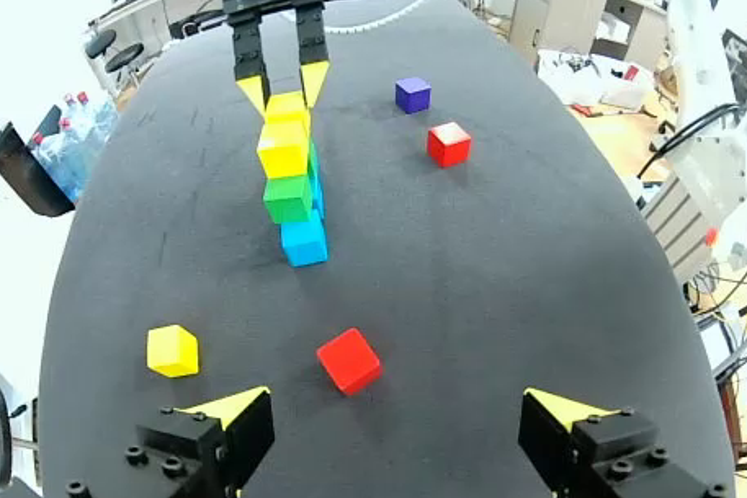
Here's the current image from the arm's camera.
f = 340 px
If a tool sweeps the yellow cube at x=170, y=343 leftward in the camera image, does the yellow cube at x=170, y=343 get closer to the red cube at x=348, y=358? no
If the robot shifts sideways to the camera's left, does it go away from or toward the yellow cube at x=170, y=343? toward
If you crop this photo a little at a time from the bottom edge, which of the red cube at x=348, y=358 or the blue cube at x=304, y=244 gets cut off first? the red cube
